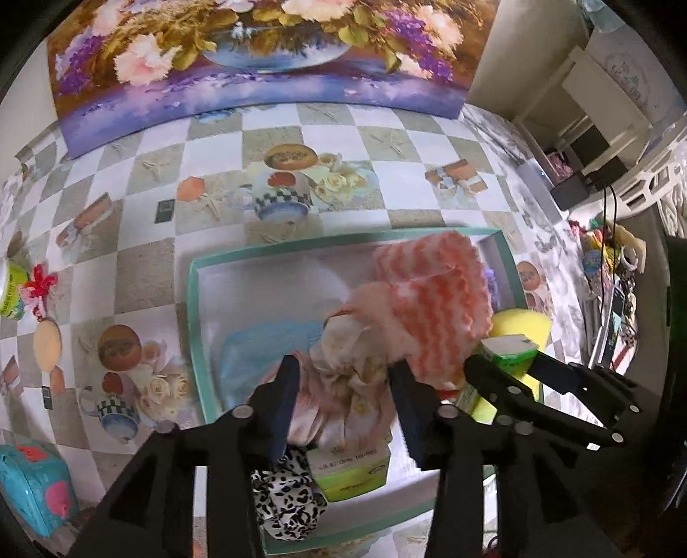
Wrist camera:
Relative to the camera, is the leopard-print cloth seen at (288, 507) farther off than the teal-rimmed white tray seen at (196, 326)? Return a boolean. False
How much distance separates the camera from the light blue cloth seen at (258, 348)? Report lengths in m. Around 0.157 m
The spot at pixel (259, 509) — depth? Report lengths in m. Around 0.123 m
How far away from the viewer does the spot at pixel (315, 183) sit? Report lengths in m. Around 0.231 m
